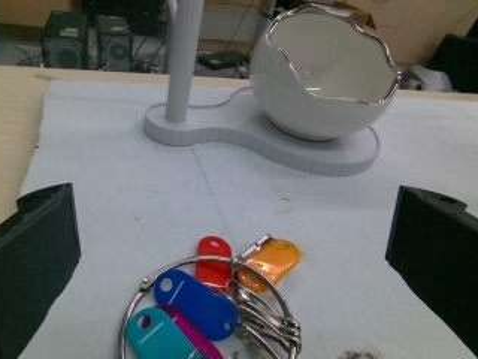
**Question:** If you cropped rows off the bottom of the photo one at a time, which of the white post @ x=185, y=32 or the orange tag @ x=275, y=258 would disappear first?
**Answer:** the orange tag

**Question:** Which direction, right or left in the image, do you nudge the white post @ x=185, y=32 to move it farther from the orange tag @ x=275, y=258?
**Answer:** left

